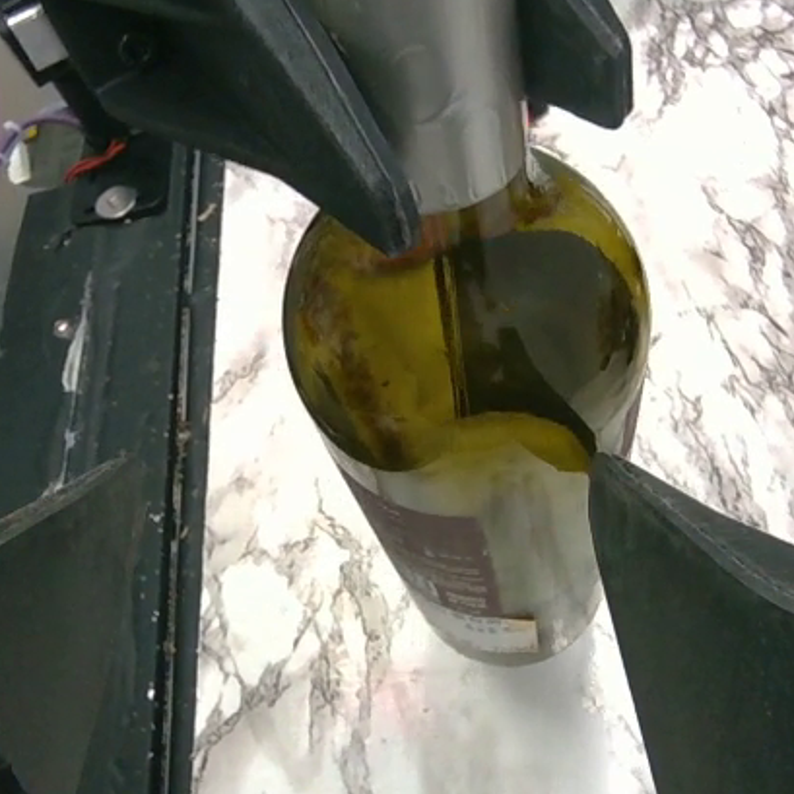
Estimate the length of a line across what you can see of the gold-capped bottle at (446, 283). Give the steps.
True size ~ 6.6 cm
Opposite edges: (286, 288), (643, 278)
Apparent size = sqrt((643 - 286)**2 + (288 - 278)**2) = 357 px
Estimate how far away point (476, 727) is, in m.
0.317
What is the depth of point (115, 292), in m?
0.490
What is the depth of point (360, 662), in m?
0.341
